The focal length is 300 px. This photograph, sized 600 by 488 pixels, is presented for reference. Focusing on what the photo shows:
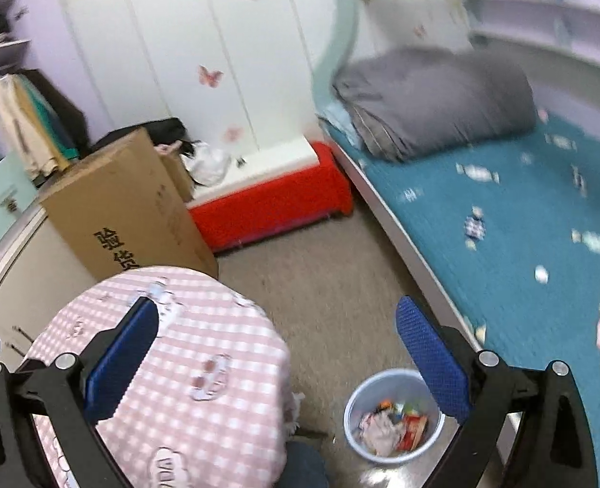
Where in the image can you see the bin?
[392, 416]

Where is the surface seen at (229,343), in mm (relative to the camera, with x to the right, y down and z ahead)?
(-86, 126, 350)

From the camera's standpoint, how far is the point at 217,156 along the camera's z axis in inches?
56.68

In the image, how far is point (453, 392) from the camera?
7.1 centimetres

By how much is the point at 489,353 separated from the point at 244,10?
62.54 inches

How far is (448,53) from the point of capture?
1.195 m

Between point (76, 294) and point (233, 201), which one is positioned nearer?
point (76, 294)

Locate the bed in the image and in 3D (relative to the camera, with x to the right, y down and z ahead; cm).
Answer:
(531, 226), at (67.0, -2.8, 66.2)

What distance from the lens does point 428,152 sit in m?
1.019

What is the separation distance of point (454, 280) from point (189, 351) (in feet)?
1.933

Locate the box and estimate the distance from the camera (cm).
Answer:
(130, 217), 94.2 cm

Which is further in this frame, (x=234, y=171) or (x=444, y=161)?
(x=234, y=171)

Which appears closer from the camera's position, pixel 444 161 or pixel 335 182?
pixel 444 161

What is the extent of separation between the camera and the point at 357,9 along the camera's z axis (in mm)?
1170

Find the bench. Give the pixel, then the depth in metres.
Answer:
(272, 210), 1.449 metres

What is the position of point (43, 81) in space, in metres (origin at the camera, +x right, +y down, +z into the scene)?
(-1.266, -0.774, 0.881)

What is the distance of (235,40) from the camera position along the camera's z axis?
1196mm

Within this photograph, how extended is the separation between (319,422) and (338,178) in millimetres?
1067

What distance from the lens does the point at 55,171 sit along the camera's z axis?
0.990 meters

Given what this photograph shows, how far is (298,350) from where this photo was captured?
1084 mm

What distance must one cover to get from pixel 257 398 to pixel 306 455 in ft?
0.743
